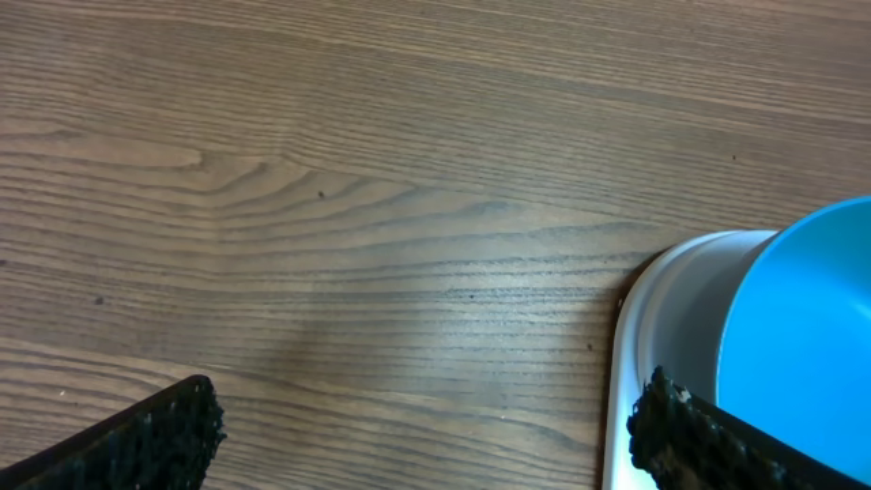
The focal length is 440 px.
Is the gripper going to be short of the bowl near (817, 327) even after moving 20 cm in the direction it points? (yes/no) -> No
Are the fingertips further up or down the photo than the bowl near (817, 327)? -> Down
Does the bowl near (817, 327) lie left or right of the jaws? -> right
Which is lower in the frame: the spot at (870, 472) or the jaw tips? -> The spot at (870, 472)
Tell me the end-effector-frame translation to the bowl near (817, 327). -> Right 18.7 cm, down 5.8 cm, forward 10.5 cm
